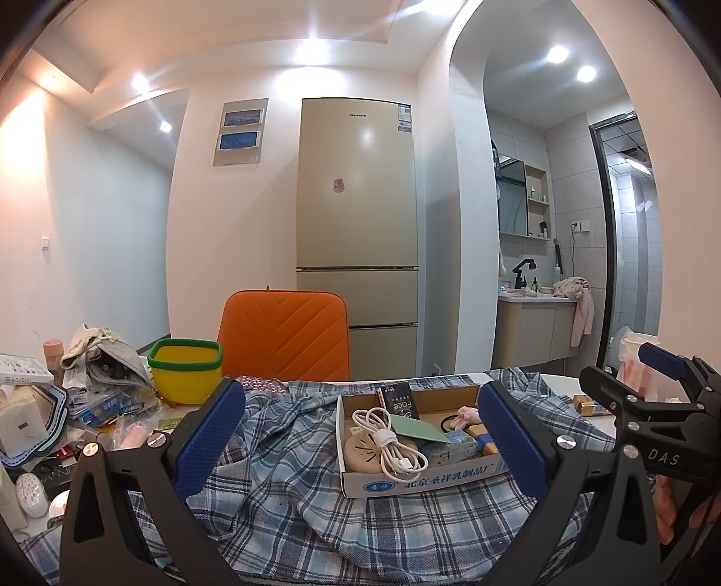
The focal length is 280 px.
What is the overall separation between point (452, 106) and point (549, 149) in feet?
4.300

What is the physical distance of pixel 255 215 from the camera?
1.519 m

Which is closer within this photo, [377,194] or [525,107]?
[377,194]

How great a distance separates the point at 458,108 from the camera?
1.191 m

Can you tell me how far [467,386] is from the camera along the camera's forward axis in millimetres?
424

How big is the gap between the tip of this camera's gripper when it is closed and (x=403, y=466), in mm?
160

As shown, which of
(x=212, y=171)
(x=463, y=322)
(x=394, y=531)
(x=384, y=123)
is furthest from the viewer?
(x=212, y=171)

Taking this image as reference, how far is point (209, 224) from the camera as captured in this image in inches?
58.23

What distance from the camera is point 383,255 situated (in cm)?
115.1

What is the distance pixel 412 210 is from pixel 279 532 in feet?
3.897

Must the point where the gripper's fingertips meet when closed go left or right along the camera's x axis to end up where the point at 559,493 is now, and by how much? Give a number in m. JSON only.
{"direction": "right", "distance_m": 0.048}

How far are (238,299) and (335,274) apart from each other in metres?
0.506

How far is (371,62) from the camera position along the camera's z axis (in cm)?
141.6

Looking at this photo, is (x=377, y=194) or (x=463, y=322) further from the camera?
(x=463, y=322)

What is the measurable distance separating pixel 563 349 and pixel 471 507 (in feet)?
5.877

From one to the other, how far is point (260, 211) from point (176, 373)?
1.359 m

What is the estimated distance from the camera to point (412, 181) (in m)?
1.140

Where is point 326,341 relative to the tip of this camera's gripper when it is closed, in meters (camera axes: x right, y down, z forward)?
(-0.075, 0.060, 0.508)

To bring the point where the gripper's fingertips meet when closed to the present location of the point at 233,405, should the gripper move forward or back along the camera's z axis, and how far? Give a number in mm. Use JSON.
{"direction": "back", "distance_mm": 36}

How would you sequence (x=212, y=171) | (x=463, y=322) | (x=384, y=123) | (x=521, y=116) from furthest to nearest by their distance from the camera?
(x=521, y=116) → (x=212, y=171) → (x=463, y=322) → (x=384, y=123)

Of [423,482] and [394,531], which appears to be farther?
[423,482]

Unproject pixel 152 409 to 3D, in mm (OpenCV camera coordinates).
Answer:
(-353, 186, 349)

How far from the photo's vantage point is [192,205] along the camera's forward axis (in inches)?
56.87

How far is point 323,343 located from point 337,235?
60.1 cm

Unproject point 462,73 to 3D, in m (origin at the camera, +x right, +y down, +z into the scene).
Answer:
(0.608, -1.339, 1.133)

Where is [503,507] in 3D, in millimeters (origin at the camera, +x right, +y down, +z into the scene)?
(148, 212, 197)

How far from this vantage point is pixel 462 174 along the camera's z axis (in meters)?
1.241
